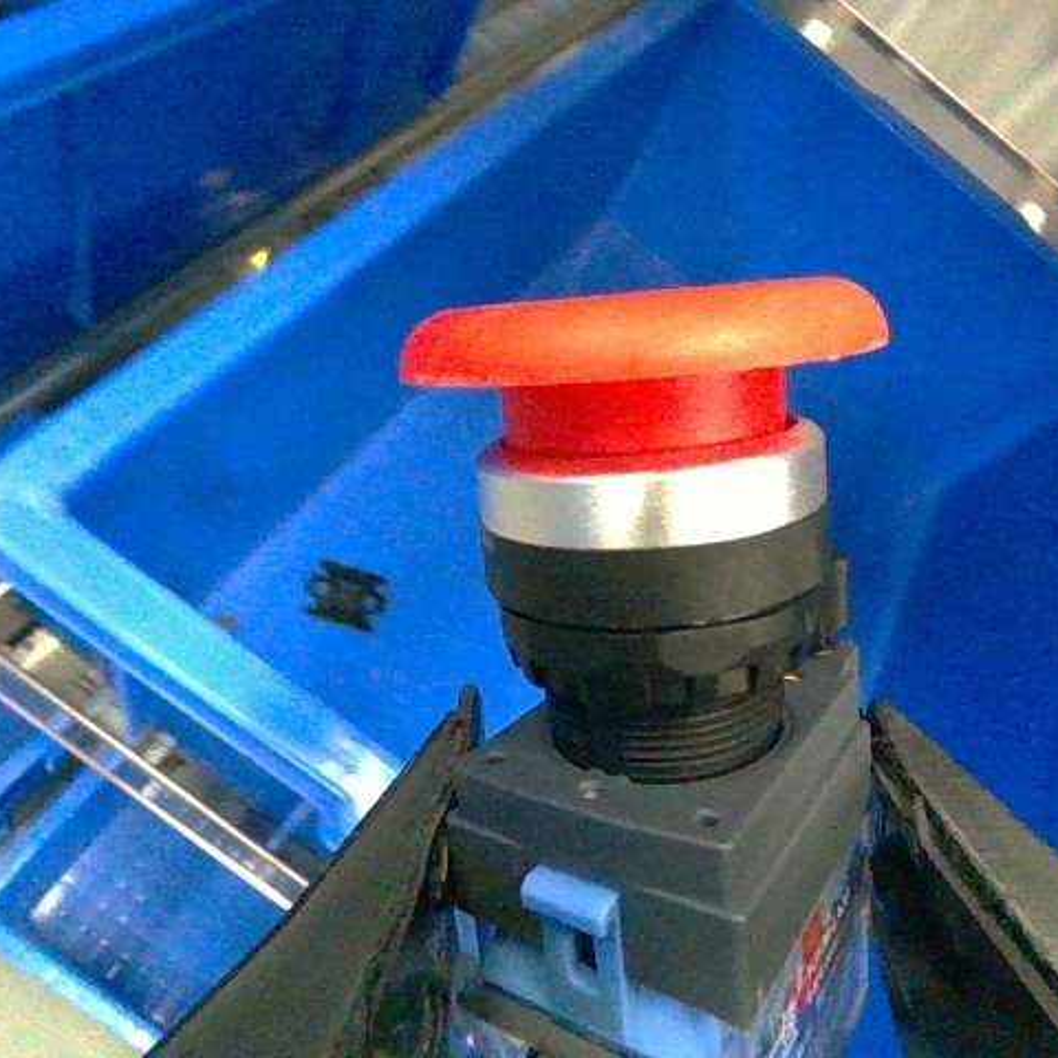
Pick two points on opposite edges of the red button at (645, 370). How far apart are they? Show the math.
Actual size ≈ 1.2 cm
Opposite edges: (639, 294), (653, 452)
Size in pixels = sqrt((653 - 639)^2 + (452 - 294)^2) = 159 px
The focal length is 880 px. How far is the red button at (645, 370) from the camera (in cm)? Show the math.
Distance from the camera = focal length * actual size / size in pixels = 880 * 1.2 / 159 = 6.6 cm
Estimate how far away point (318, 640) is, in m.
0.376
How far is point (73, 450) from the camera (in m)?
0.203
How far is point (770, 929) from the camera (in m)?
0.071
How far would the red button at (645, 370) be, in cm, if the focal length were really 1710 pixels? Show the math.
Distance from the camera = focal length * actual size / size in pixels = 1710 * 1.2 / 159 = 12.9 cm
